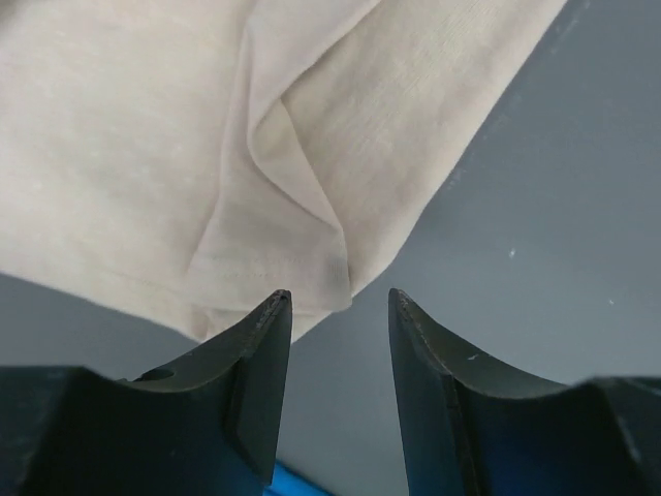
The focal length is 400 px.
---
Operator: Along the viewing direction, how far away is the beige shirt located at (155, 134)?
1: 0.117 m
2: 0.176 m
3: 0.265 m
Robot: 2: 0.176 m
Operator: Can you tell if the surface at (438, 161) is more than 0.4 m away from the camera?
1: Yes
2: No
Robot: 2: No
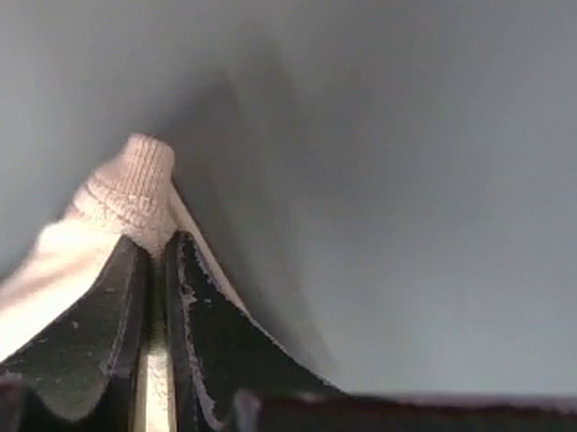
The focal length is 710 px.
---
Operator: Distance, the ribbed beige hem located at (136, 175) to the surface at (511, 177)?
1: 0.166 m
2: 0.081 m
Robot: 2: 0.081 m
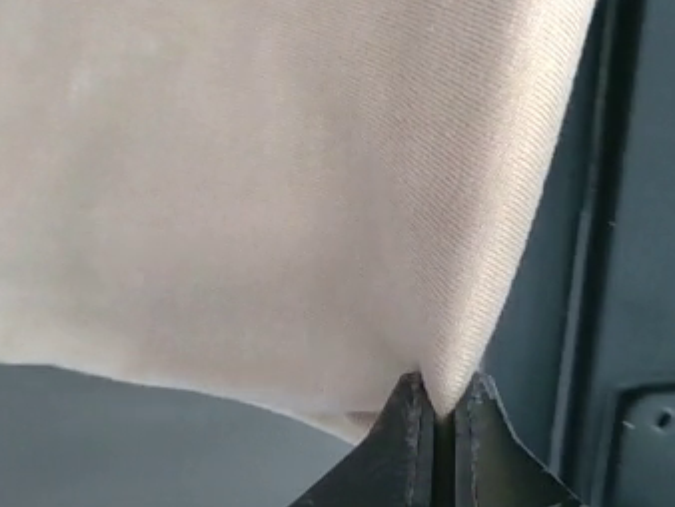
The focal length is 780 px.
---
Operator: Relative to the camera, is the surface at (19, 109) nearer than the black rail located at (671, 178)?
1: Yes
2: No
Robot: 1: Yes
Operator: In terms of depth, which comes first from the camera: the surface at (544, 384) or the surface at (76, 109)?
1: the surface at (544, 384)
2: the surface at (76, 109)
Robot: 2: the surface at (76, 109)
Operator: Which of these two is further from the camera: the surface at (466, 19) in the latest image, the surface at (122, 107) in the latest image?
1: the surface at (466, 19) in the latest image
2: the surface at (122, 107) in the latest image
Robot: 2: the surface at (122, 107) in the latest image
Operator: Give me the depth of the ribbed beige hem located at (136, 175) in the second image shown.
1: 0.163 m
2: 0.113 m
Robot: 1: 0.163 m
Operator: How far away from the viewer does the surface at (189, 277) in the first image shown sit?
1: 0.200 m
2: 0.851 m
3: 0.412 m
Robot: 1: 0.200 m
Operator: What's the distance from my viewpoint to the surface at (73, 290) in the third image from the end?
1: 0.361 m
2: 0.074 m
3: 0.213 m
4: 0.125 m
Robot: 3: 0.213 m
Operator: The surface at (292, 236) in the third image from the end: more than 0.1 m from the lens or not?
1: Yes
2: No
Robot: 1: Yes
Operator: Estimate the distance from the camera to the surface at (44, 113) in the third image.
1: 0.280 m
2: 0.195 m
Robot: 2: 0.195 m
